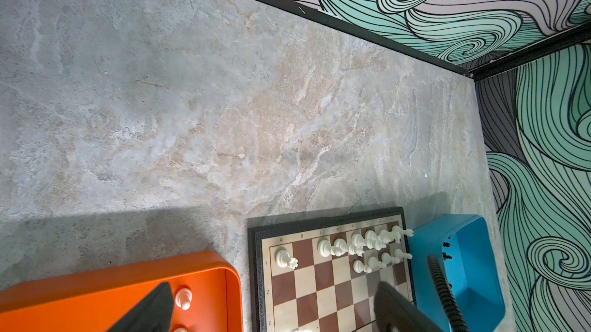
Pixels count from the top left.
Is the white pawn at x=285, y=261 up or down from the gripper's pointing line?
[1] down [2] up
1
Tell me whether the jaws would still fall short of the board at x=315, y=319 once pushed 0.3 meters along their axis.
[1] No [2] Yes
1
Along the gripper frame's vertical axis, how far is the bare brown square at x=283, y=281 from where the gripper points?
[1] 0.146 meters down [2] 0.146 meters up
1
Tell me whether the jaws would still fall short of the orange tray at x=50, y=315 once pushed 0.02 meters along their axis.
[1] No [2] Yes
2
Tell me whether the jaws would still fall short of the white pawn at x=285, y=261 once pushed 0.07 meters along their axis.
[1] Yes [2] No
1
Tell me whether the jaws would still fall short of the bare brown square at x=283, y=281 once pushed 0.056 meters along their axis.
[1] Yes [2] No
1
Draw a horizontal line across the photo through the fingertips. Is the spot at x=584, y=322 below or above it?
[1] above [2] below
2
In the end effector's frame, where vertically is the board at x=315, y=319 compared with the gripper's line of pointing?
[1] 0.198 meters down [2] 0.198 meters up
1
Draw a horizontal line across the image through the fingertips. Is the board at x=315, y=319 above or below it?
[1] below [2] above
1
